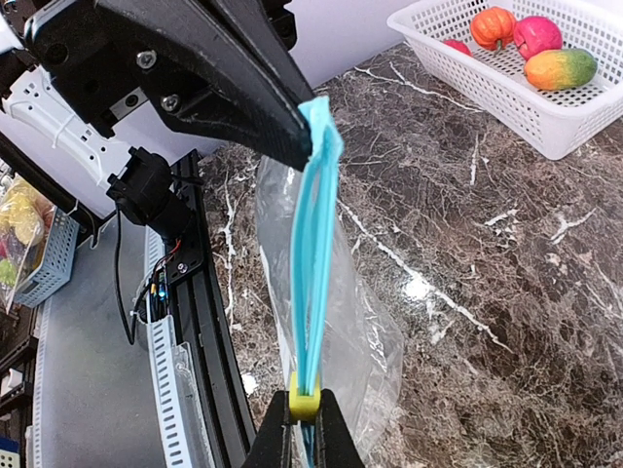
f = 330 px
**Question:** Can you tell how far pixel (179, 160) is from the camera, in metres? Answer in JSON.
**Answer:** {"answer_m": 0.644}

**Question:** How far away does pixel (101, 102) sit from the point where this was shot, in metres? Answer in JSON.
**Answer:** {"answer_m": 0.104}

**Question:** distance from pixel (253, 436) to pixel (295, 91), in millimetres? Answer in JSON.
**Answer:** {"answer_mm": 316}

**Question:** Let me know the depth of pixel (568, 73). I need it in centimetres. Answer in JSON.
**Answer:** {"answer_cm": 29.6}

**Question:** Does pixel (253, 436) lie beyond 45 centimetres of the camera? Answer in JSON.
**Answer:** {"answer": false}

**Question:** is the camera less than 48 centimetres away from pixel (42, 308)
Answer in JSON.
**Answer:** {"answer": false}

